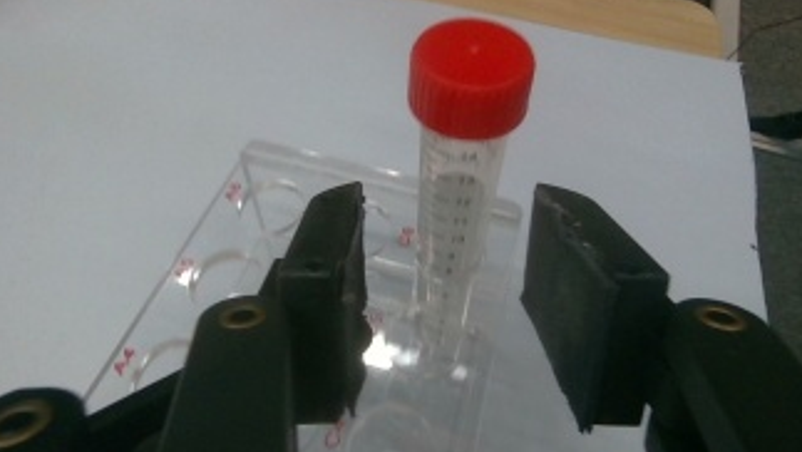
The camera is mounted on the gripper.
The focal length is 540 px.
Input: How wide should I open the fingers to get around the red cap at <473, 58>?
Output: 2.0 centimeters.
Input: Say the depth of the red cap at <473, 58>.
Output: 8.9 centimeters.
